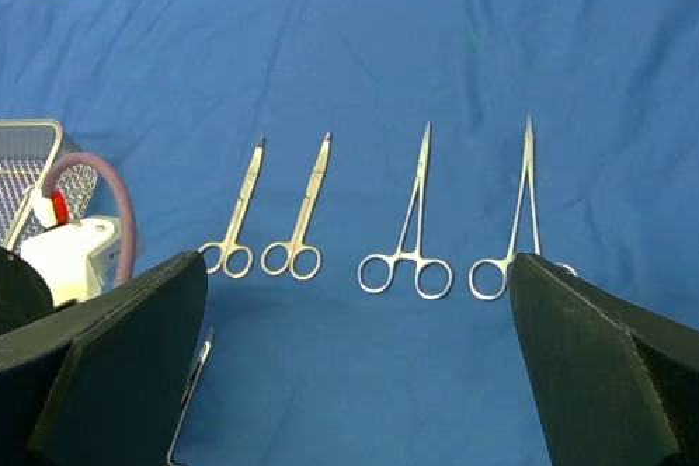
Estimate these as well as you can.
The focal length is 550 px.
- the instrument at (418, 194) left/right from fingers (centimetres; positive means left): -5.2
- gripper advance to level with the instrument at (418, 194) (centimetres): 20.2
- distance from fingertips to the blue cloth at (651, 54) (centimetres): 41.1
